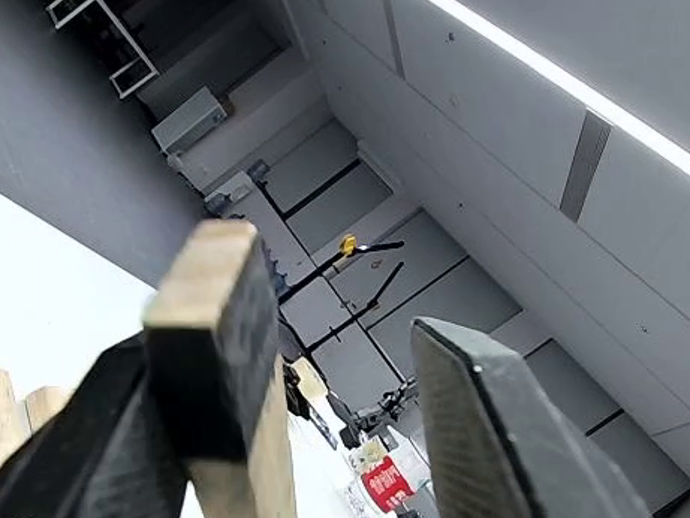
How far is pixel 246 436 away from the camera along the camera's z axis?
0.068 metres

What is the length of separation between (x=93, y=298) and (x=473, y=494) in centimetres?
50.3

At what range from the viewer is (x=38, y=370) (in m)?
0.329

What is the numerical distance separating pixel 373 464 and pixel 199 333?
981 mm

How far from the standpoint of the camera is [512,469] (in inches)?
2.33

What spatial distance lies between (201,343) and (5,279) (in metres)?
0.405

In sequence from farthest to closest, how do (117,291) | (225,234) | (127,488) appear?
(117,291) > (225,234) > (127,488)

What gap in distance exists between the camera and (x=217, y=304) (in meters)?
0.061

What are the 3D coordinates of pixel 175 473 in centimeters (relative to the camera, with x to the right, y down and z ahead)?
(-2.7, 3.4, 6.7)

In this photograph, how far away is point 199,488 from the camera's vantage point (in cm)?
7.1

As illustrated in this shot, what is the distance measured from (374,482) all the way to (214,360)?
0.902 meters

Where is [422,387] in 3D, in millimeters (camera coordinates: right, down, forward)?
(16, 26, 91)

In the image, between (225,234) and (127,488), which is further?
(225,234)

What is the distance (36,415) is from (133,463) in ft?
0.986

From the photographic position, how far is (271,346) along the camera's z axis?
0.275 feet

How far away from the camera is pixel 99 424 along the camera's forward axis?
0.182ft

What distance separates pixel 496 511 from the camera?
63mm

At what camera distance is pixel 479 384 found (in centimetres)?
6.9

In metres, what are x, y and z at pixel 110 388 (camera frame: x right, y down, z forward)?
(-0.033, 0.018, 0.061)

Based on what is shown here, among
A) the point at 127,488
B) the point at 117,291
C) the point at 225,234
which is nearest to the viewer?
the point at 127,488

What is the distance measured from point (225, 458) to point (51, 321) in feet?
1.301

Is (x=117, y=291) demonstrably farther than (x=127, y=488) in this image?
Yes
